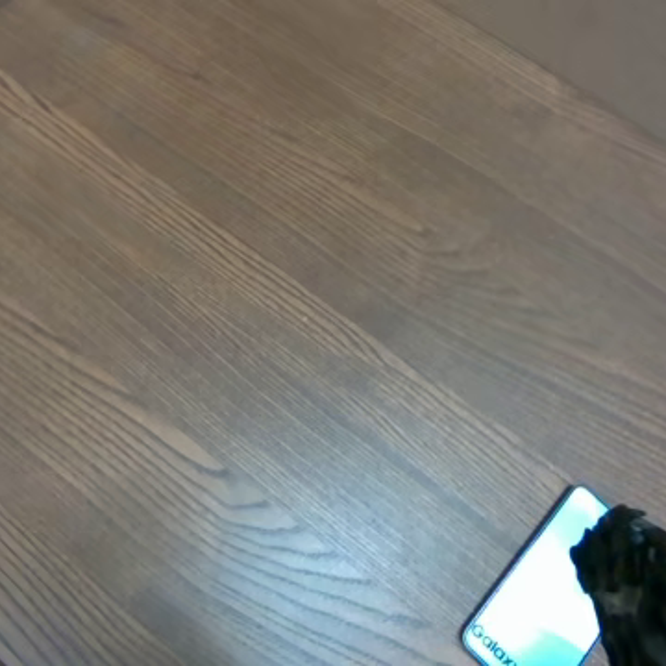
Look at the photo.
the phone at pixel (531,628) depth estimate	0.437 metres
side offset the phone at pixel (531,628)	right by 0.199 metres
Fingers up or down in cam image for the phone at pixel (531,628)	down
